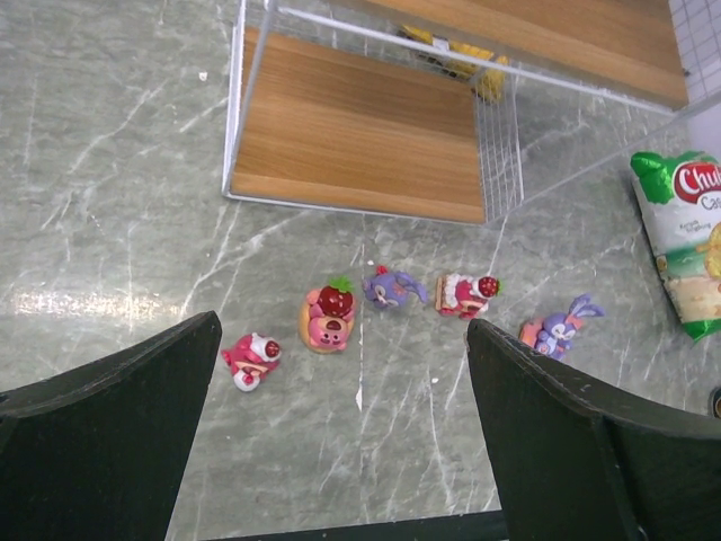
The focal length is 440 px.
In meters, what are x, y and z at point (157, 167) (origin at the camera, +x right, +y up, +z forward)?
(-0.190, 0.100, 0.413)

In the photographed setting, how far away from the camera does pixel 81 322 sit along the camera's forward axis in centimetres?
36.4

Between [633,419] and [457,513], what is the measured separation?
44.6 centimetres

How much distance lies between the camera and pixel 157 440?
0.348 ft

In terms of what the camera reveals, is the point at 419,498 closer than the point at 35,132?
No

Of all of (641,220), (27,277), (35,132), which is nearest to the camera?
(27,277)

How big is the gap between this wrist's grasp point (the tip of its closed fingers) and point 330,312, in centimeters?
25.1

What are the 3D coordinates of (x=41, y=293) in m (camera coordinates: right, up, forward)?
(-0.261, -0.017, 0.358)

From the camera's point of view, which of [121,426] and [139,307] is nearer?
[121,426]

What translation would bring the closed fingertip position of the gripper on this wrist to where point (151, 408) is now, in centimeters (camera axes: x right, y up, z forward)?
(-4.3, -1.4, -4.6)

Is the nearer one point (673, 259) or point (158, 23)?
point (158, 23)

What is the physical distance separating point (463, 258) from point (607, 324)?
0.23m

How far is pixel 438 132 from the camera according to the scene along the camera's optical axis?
0.53m

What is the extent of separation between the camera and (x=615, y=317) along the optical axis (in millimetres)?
588

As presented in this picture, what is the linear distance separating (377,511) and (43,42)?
1.759 ft

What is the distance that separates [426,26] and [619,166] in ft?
1.80

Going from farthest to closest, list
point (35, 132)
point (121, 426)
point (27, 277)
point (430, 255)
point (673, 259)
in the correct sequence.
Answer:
point (673, 259), point (430, 255), point (35, 132), point (27, 277), point (121, 426)

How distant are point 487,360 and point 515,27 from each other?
0.739 feet

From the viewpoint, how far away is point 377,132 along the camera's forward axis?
49.7cm

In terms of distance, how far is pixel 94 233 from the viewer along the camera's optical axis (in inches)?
15.02

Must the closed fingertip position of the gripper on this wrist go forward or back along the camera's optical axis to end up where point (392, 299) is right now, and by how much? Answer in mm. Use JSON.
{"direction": "forward", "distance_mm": 270}

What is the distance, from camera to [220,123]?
1.462 feet

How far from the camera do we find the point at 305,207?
45.9cm

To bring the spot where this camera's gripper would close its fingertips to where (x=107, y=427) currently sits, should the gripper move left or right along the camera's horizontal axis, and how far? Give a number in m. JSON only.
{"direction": "left", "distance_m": 0.043}

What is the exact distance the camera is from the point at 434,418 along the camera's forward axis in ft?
1.51

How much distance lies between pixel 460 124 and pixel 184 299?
0.38 metres

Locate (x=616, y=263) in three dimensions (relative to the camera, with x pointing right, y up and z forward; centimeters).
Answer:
(36.0, 1.4, 61.1)
